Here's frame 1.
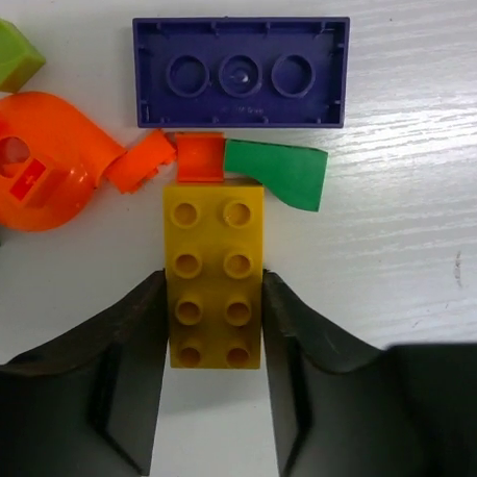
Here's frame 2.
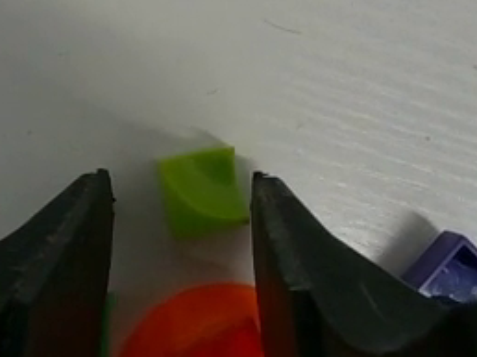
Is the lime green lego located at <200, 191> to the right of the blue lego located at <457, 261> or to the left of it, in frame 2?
Left
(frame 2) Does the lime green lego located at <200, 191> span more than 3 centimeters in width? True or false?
False
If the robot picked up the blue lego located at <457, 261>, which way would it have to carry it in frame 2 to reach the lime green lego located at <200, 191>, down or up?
Up
